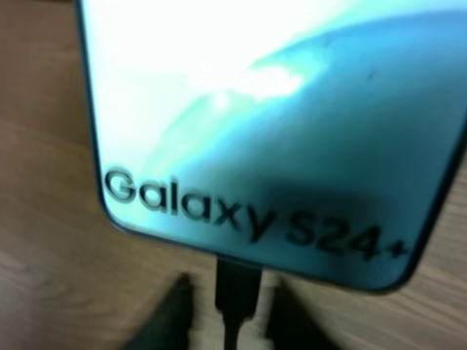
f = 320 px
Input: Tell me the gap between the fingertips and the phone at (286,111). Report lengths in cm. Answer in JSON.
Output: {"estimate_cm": 6.1}
